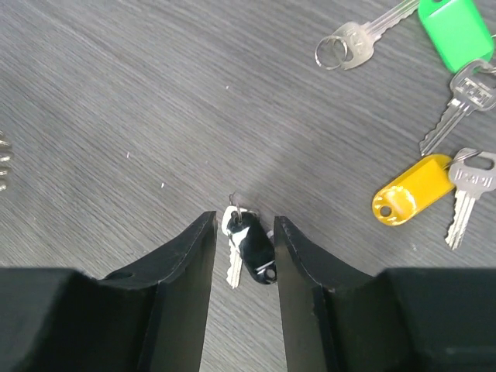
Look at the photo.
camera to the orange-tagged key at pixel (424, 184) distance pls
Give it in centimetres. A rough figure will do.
16cm

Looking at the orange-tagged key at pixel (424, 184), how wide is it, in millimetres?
21mm

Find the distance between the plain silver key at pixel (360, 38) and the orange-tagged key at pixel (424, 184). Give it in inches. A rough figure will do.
3in

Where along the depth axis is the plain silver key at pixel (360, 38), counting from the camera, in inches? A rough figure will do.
7in

